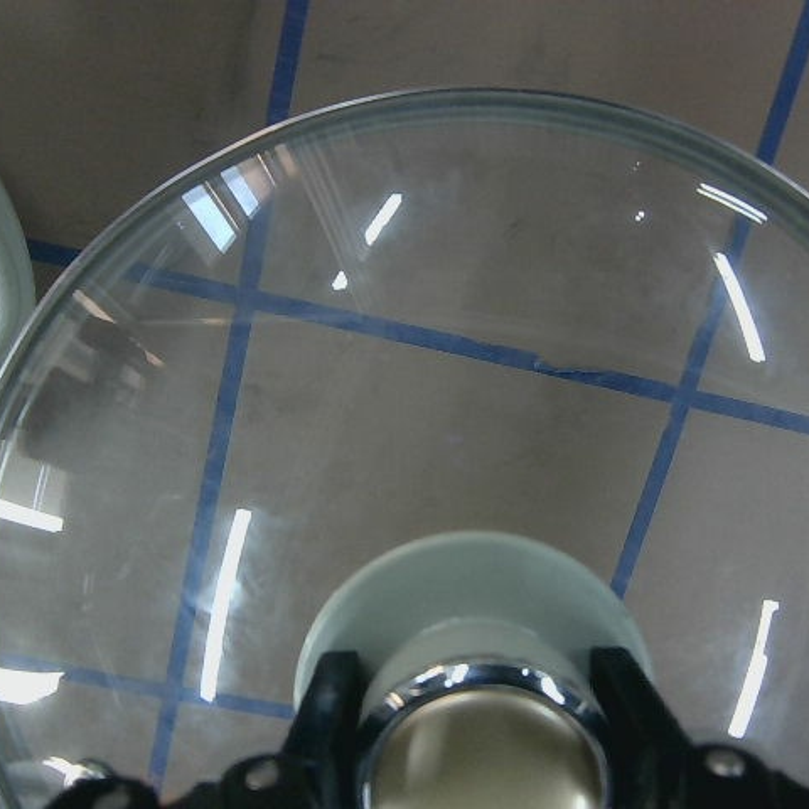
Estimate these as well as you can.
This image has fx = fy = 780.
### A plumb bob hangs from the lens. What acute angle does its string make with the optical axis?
Around 17 deg.

